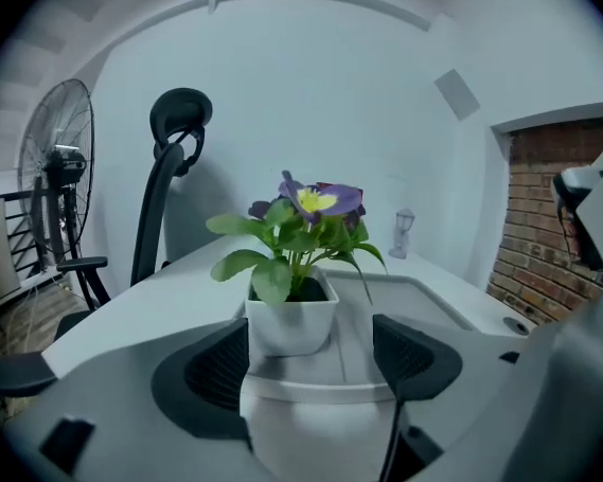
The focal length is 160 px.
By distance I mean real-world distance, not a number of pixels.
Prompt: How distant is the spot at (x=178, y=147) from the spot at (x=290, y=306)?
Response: Approx. 33.4 centimeters

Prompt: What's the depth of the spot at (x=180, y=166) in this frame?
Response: Approx. 33.1 centimeters

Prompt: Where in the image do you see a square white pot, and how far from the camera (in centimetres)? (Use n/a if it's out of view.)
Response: (x=291, y=316), 11.5 centimeters

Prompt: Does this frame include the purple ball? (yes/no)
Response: No

